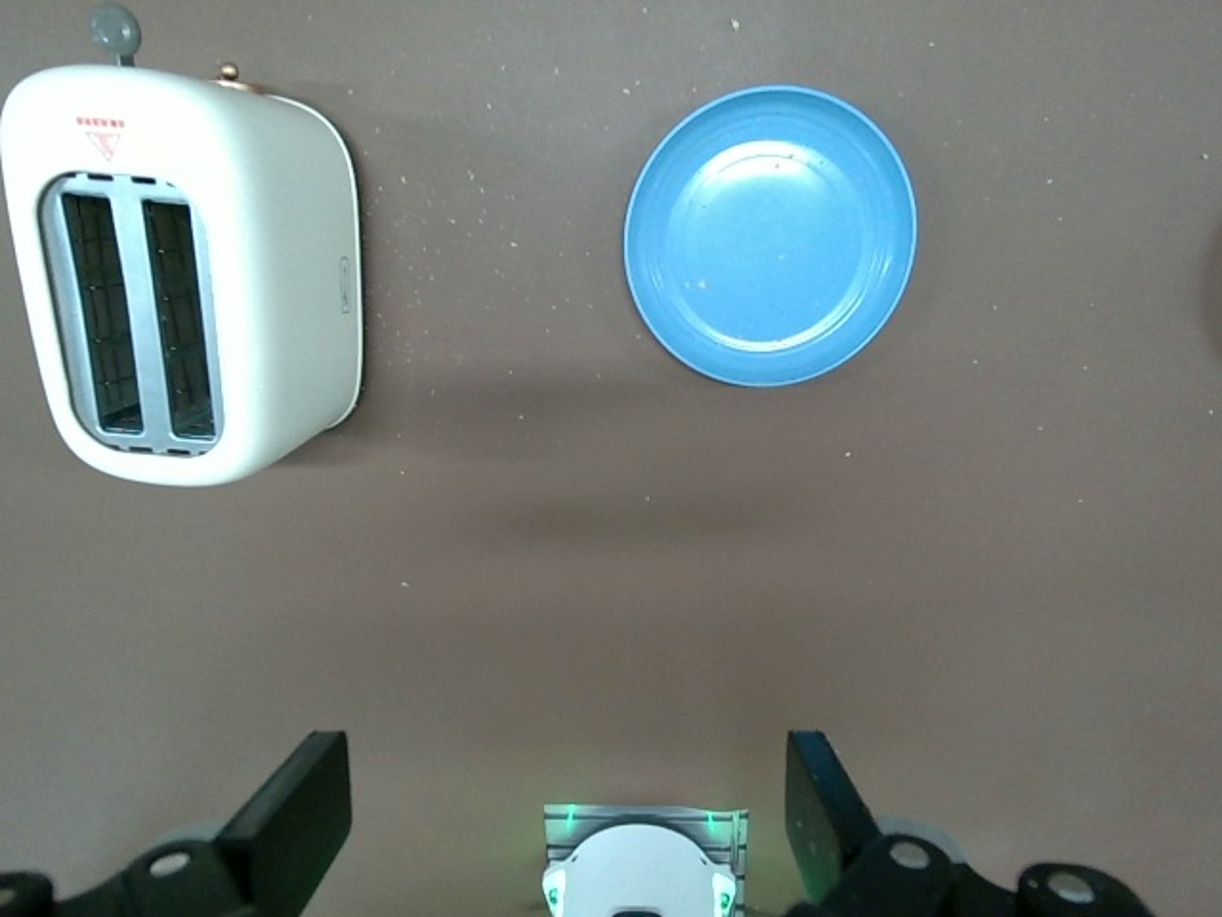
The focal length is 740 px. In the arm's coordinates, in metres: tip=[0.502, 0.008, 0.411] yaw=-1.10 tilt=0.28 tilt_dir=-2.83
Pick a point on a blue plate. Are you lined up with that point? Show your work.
Blue plate: pixel (770, 234)
Where the gripper would land: (629, 348)
Error right in the picture ≈ 0.100 m
Error up in the picture ≈ 0.082 m
Picture right, in the arm's axes = (cos(yaw), sin(yaw)) = (cos(-1.10), sin(-1.10)) = (0.454, -0.891)
Picture up, in the arm's axes = (-sin(yaw), cos(yaw)) = (0.891, 0.454)
Move = error right · picture right + error up · picture up = 0.100 · (0.454, -0.891) + 0.082 · (0.891, 0.454) = (0.118, -0.052) m
Target = tip + move = (0.502, 0.008) + (0.118, -0.052) = (0.620, -0.044) m
Length of the move = √(0.118² + (-0.052)²) = 0.129 m
Lined up (within 0.02 m)? 0.129 ≥ 0.02, so no
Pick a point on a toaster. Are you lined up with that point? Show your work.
Toaster: pixel (184, 214)
Where the gripper would land: (629, 348)
Error right in the picture ≈ -0.244 m
Error up in the picture ≈ 0.105 m
Picture right, in the arm's axes = (cos(yaw), sin(yaw)) = (cos(-1.10), sin(-1.10)) = (0.454, -0.891)
Picture up, in the arm's axes = (-sin(yaw), cos(yaw)) = (0.891, 0.454)
Move = error right · picture right + error up · picture up = -0.244 · (0.454, -0.891) + 0.105 · (0.891, 0.454) = (-0.017, 0.265) m
Target = tip + move = (0.502, 0.008) + (-0.017, 0.265) = (0.485, 0.273) m
Length of the move = √((-0.017)² + 0.265²) = 0.266 m
Lined up (within 0.02 m)? 0.266 ≥ 0.02, so no
